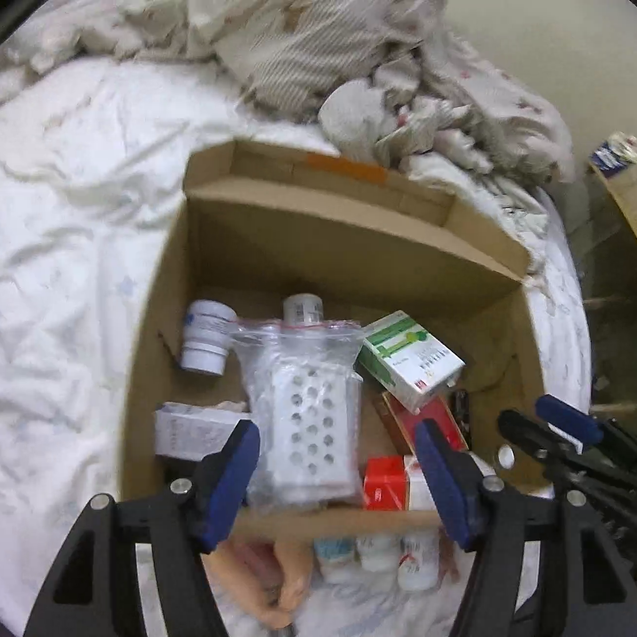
- To get rid of the white bottle located at <206, 338> with a single half-width crop, which side should I cut away, left or right?
= left
- If the camera were level and pointing due north, would the white bottle located at <206, 338> be toward the east or west?
= west
